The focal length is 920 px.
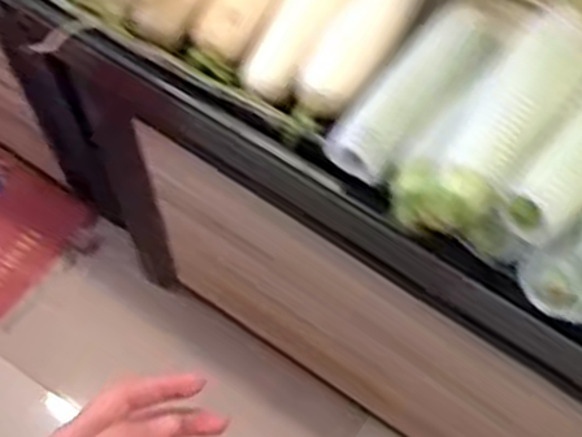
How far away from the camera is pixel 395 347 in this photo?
57.14 inches

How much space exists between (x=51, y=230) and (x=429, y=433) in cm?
77.8

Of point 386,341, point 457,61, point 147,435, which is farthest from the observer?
point 386,341

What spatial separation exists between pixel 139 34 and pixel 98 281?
2.715ft

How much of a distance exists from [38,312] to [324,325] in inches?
20.77

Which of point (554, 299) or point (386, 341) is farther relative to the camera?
point (386, 341)

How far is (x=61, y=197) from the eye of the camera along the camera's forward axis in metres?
1.78

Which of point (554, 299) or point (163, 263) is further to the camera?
point (163, 263)

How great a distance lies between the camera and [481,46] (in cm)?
81.5

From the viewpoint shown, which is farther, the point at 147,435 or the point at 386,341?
the point at 386,341

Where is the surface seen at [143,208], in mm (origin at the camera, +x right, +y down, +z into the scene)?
(-222, -14, 1407)

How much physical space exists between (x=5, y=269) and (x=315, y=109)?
1.02m

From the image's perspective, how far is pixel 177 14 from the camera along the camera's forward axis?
2.963ft

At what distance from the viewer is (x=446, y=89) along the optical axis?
0.81 metres

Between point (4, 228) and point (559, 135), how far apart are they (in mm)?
1244

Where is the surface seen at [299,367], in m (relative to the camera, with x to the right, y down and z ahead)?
(0.014, 0.248, 1.528)

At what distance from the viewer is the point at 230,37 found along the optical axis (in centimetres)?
89.9

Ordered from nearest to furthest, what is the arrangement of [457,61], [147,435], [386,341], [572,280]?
[147,435] < [572,280] < [457,61] < [386,341]

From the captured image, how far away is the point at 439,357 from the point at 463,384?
0.06 metres

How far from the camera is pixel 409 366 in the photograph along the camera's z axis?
145.1cm

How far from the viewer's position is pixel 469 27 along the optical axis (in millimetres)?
833

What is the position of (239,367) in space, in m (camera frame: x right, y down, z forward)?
(-0.086, 0.251, 1.550)

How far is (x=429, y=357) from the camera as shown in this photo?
143.6 centimetres
